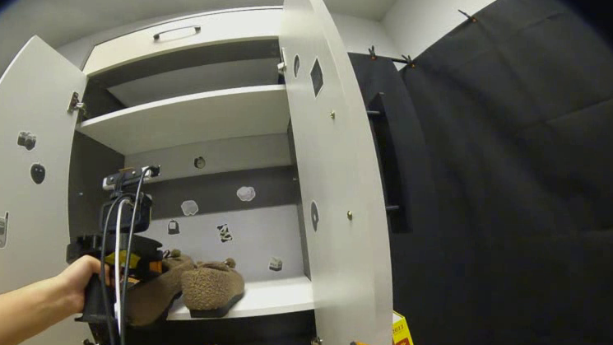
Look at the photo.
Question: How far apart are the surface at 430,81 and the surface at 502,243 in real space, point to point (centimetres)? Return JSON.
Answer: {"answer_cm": 79.2}

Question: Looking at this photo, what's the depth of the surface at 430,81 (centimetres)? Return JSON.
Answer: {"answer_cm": 102.1}

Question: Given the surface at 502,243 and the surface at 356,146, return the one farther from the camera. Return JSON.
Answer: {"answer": "surface at 502,243"}

